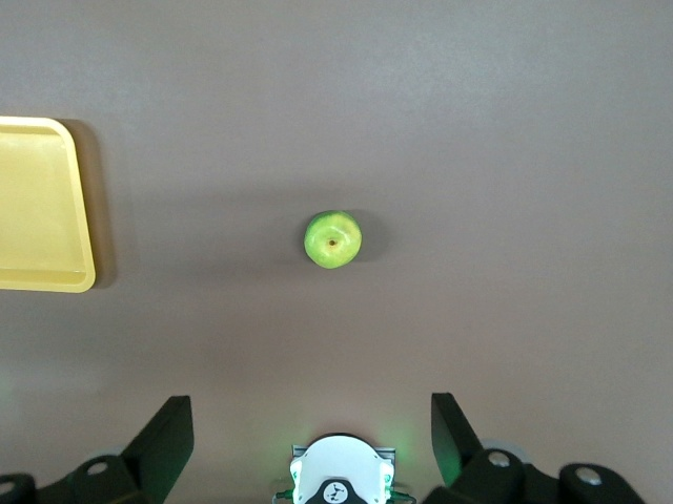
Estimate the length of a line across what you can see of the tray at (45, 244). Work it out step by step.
Physical size ≈ 26.7 cm
Edges: (47, 119), (47, 290)
Size in the image = 290 - 119 = 171 px
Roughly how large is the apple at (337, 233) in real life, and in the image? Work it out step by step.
Physical size ≈ 7.9 cm
Edges: (312, 259), (353, 218)
Size in the image = √((353 - 312)² + (259 - 218)²) = 58 px
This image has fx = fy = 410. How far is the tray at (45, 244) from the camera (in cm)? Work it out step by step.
Depth = focal length · physical size / size in the image = 410 · 26.7 / 171 = 64.0 cm
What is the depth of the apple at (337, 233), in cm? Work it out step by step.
Depth = focal length · physical size / size in the image = 410 · 7.9 / 58 = 55.8 cm
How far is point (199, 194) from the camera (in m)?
0.612
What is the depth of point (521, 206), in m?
0.585
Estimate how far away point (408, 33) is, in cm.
52.5
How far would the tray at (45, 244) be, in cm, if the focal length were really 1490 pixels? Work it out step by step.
Depth = focal length · physical size / size in the image = 1490 · 26.7 / 171 = 232.6 cm
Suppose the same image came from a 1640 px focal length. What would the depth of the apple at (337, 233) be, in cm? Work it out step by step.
Depth = focal length · physical size / size in the image = 1640 · 7.9 / 58 = 223.4 cm
